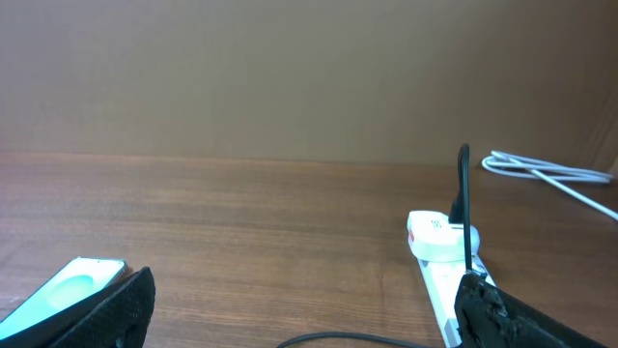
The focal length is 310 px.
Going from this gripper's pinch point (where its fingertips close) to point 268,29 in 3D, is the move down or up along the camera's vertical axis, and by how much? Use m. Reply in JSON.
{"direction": "up", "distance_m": 0.283}

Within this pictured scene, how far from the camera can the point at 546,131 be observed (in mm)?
593

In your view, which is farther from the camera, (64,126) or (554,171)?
(64,126)

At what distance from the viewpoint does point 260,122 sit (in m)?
0.615

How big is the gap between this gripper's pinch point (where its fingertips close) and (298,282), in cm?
26.5

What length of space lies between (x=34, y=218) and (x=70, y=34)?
0.339m

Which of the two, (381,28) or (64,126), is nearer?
(381,28)

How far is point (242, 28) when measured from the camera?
542mm

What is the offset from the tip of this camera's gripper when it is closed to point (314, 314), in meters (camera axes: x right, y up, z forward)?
(0.008, -0.104, 0.212)

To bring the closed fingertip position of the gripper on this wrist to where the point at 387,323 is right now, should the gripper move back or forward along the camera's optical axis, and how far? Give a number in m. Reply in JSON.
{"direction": "forward", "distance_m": 0.204}

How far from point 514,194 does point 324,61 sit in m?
0.398

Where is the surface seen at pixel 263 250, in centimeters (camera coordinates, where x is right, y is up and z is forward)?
(-5.3, -9.7, 39.1)

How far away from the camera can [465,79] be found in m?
0.559

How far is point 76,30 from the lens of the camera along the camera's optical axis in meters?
0.558

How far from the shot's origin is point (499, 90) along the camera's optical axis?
564 millimetres

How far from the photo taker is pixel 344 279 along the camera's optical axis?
349mm

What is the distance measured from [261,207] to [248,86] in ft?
0.789

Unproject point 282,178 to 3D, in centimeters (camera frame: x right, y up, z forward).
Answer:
(-4.3, -1.0, 57.4)

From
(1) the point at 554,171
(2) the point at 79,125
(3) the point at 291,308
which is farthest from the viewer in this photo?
(2) the point at 79,125

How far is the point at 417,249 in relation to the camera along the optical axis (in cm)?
34.4

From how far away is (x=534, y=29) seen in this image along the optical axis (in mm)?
517

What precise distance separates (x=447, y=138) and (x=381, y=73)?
18.5 cm

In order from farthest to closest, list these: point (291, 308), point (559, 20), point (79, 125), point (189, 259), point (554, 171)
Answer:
point (79, 125) > point (554, 171) > point (559, 20) > point (189, 259) > point (291, 308)

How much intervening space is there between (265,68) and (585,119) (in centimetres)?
60.2

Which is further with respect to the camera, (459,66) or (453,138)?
(453,138)

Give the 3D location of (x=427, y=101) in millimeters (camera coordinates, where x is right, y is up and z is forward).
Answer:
(225, 133, 580)

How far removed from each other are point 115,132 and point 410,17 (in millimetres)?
608
